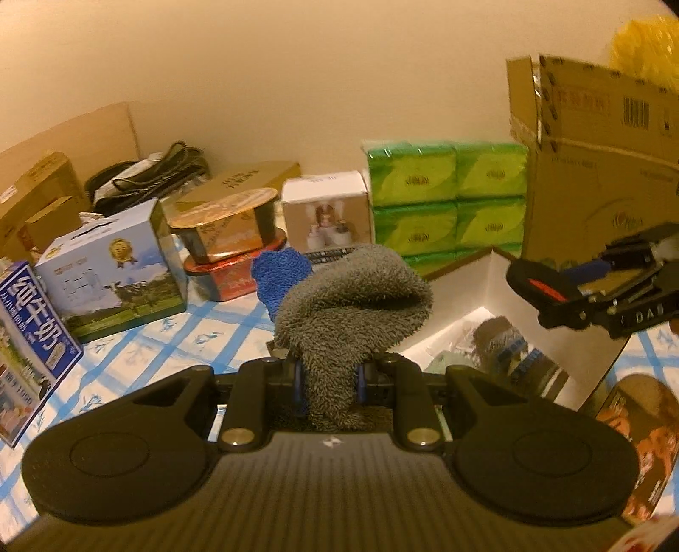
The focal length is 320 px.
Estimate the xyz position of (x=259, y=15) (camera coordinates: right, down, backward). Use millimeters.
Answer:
(-251, -897, -832)

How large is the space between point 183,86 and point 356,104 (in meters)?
0.752

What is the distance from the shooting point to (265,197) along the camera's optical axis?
1.775 feet

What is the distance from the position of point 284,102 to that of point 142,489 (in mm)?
1162

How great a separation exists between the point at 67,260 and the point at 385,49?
100.3 cm

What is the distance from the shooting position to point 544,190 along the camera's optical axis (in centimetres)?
40.8

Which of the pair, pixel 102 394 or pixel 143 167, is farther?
pixel 143 167

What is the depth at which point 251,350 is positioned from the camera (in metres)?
0.474

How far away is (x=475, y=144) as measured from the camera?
0.425 meters

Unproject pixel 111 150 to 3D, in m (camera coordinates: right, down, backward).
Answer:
(-1.042, -0.566, -1.165)

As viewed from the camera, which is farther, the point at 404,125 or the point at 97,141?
the point at 97,141

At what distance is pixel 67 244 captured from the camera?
45.2 centimetres

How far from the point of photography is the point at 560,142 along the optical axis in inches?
13.94

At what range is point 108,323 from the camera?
516 millimetres

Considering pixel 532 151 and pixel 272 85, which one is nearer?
pixel 532 151

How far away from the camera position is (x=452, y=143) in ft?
1.399

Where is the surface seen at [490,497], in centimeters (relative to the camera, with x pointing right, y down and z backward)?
(2.8, 3.9, -3.9)

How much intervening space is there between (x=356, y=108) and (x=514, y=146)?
0.668 m

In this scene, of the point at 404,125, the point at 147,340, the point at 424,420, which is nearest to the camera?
the point at 424,420

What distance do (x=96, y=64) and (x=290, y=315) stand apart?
5.647ft

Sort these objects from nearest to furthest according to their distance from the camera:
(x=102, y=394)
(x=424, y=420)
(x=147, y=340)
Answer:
(x=424, y=420), (x=102, y=394), (x=147, y=340)

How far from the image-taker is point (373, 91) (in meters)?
0.900

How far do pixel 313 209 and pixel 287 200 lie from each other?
0.138 feet
